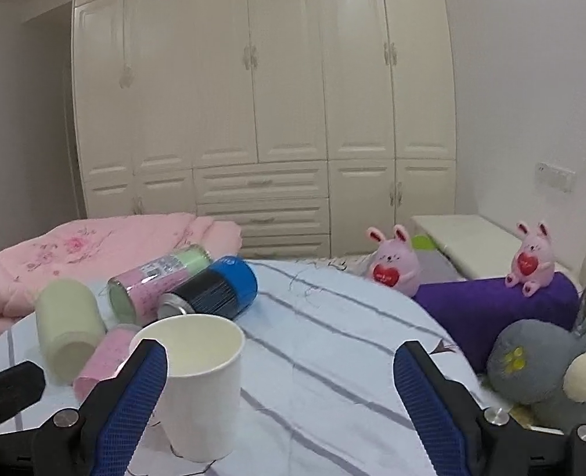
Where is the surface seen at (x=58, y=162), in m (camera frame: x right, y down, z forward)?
(-2.310, -0.775, 2.960)

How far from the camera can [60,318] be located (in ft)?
0.92

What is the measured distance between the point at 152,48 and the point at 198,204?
40.06 inches

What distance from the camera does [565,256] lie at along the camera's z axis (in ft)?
3.25

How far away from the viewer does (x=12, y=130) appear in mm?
2239

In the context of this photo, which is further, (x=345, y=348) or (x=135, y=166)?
(x=135, y=166)

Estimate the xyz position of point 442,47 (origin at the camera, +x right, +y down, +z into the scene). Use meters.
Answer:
(0.888, -1.128, 1.775)

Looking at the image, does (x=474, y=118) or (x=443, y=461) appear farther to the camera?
(x=474, y=118)

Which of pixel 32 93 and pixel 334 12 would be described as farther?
pixel 32 93

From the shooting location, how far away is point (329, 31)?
1.78 meters

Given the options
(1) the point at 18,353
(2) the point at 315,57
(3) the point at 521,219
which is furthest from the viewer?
(2) the point at 315,57

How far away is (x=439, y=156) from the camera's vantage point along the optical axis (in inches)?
77.70

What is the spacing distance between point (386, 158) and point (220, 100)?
100.5cm

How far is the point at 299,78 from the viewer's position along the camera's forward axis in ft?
6.14

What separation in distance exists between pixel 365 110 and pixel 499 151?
788mm

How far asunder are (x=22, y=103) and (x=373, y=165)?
2954mm

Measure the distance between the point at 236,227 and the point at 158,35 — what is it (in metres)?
1.29

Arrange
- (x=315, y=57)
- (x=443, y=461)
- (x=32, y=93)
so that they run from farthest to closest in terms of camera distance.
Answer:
1. (x=32, y=93)
2. (x=315, y=57)
3. (x=443, y=461)

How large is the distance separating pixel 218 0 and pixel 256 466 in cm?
219.7

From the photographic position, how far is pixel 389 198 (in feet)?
6.75

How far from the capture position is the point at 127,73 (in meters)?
1.85

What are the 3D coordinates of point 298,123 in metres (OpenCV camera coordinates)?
(0.032, -0.642, 1.950)

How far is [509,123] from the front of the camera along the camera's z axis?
52.26 inches
